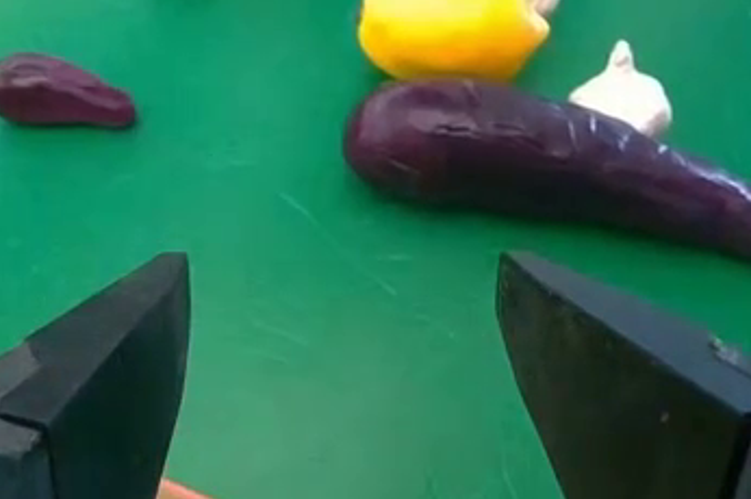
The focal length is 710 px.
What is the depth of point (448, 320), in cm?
23.3
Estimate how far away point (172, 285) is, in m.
0.09
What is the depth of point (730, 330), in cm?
23.0
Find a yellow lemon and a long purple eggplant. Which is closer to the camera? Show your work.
Yellow lemon: pixel (452, 20), depth ≈ 26.2 cm
Long purple eggplant: pixel (558, 165), depth ≈ 23.0 cm
Depths: 23.0 < 26.2
Answer: long purple eggplant
